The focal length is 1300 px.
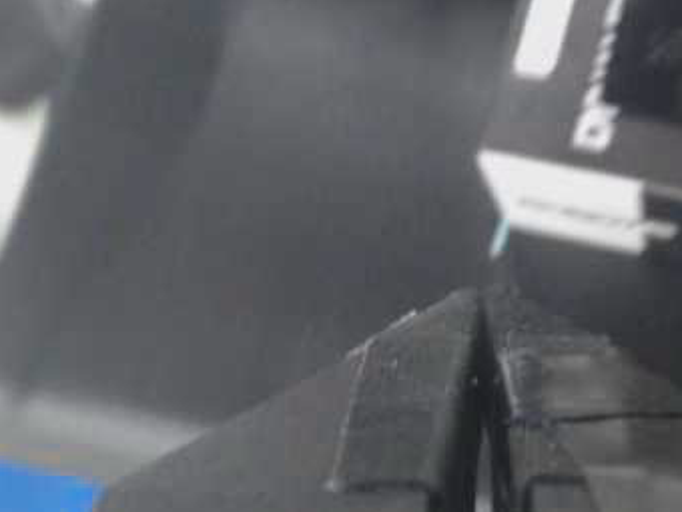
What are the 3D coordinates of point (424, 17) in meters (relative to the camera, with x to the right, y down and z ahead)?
(0.021, -0.061, 0.337)

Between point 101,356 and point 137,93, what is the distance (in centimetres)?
7.0

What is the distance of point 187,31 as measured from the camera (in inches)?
13.82

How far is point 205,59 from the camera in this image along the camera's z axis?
0.347 m

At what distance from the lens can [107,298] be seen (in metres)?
0.337

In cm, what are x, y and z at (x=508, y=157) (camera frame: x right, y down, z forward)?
(3.4, -2.0, 26.5)

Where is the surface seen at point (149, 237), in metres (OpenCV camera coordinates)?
(-0.049, -0.005, 0.338)

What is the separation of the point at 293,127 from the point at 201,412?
0.249 feet

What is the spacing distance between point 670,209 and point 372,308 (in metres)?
0.084

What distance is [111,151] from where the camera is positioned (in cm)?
34.7

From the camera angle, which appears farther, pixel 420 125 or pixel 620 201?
pixel 420 125

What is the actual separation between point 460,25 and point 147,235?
3.79 inches

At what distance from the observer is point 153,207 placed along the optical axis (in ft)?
1.114

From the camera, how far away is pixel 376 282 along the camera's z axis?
1.051ft

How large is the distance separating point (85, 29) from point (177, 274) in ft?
0.247

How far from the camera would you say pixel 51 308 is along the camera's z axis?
1.116 feet

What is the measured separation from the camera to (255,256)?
0.330 metres

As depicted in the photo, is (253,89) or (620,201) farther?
(253,89)

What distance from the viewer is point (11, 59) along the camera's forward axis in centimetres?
36.2

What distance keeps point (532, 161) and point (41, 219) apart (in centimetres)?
14.4
